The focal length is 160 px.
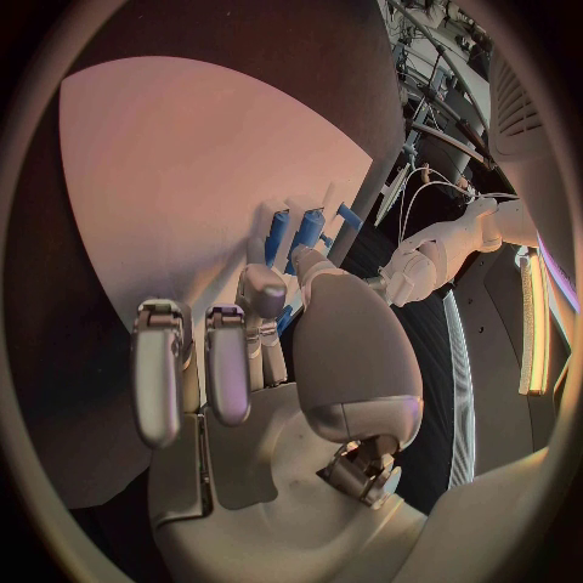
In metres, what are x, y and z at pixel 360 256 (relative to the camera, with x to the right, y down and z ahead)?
(0.784, -0.290, 1.645)

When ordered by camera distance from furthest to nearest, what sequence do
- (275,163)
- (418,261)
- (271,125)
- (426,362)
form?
1. (426,362)
2. (418,261)
3. (275,163)
4. (271,125)

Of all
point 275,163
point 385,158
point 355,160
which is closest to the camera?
point 275,163

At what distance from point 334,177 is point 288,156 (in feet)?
0.325

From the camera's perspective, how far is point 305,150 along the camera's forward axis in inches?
4.63

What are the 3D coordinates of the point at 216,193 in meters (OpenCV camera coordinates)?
(-0.041, -0.045, 0.085)

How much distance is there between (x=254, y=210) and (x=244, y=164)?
0.033 meters

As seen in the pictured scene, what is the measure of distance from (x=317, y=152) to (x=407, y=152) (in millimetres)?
1383

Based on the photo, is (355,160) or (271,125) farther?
(355,160)

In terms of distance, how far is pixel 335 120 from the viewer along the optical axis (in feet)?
0.398

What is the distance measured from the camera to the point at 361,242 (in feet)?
5.841

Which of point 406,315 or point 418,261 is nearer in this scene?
point 418,261

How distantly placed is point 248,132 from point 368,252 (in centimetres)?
196.1

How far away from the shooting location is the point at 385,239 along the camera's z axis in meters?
2.082

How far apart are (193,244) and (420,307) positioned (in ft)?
8.084

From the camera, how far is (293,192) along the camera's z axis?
0.140 m

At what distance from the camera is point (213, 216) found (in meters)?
0.092

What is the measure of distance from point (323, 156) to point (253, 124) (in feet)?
0.305

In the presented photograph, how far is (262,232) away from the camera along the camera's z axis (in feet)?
0.427

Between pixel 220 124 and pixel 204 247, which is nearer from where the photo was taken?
pixel 220 124

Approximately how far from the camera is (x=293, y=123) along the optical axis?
93 mm

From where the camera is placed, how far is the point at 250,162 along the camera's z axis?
0.293ft

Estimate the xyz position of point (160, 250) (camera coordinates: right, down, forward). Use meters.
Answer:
(-0.070, -0.018, 0.074)
